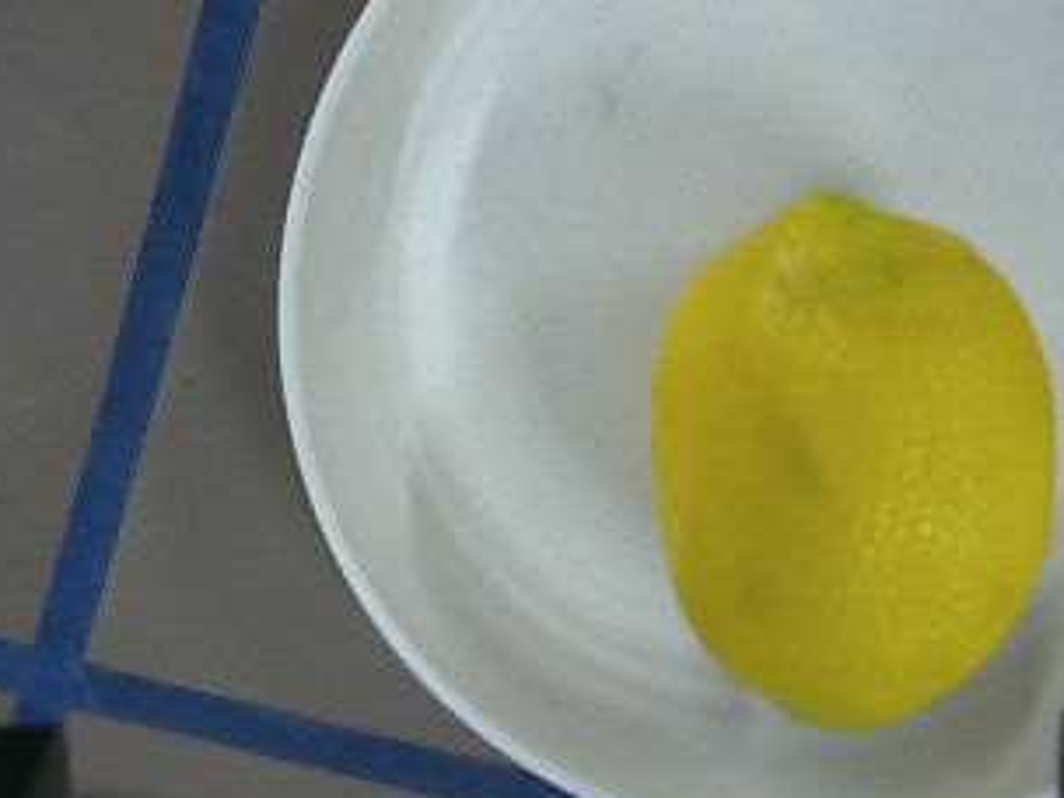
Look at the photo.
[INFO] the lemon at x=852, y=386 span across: 6 cm
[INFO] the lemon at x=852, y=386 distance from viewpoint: 24 cm
